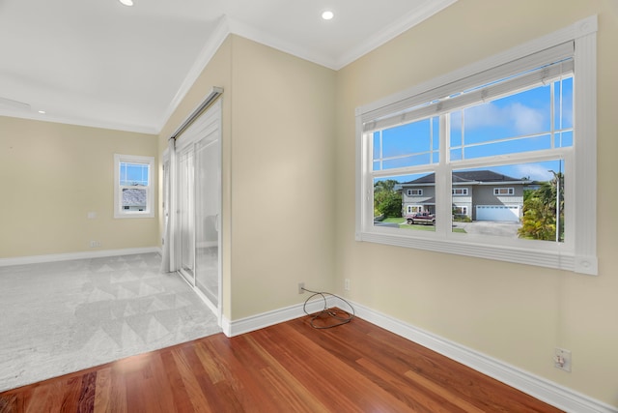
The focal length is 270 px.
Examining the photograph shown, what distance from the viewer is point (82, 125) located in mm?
5539

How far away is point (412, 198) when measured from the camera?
249cm

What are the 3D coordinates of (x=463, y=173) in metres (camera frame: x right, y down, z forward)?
(1.20, -0.25, 2.13)

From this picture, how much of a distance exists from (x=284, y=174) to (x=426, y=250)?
1477 millimetres

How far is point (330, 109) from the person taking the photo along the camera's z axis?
3104 millimetres

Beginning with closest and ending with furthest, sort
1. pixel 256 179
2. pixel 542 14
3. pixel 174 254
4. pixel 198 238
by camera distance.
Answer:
1. pixel 542 14
2. pixel 256 179
3. pixel 198 238
4. pixel 174 254

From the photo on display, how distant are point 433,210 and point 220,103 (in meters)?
2.18

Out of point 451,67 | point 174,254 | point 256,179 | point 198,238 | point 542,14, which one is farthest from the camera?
point 174,254

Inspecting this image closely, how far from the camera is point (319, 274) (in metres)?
3.02

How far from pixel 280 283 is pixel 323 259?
1.88 ft

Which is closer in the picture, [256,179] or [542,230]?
[542,230]

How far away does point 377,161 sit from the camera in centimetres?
279

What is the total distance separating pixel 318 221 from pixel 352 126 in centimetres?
108

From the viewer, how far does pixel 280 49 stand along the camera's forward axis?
2.72m

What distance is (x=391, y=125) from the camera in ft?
8.32

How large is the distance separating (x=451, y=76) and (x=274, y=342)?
2548 millimetres

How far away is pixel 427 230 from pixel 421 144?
2.47ft

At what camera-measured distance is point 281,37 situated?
2646 millimetres

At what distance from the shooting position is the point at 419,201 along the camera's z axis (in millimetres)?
2434

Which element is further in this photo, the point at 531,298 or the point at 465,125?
the point at 465,125

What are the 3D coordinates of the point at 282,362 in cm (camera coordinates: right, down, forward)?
(-20, 116, 205)

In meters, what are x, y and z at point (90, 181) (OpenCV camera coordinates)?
(-4.48, -0.51, 5.62)

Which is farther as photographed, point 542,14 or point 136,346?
point 136,346
